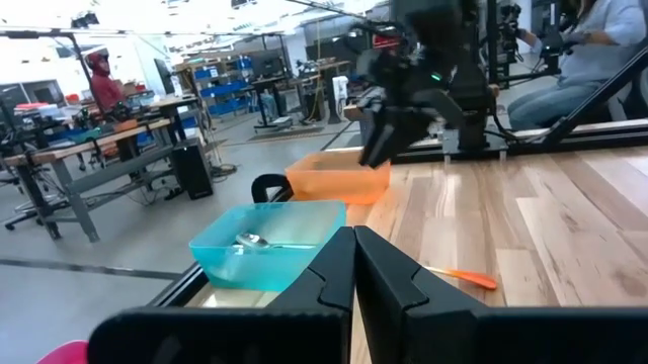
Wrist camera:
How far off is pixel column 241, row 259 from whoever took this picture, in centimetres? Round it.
around 39 centimetres
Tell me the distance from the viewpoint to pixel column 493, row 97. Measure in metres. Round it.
around 0.64 metres
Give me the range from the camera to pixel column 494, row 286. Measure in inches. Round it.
around 13 inches
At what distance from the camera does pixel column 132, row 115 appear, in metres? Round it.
around 3.54 metres
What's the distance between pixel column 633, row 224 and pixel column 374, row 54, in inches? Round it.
around 15 inches
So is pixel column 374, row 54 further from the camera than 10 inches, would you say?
yes
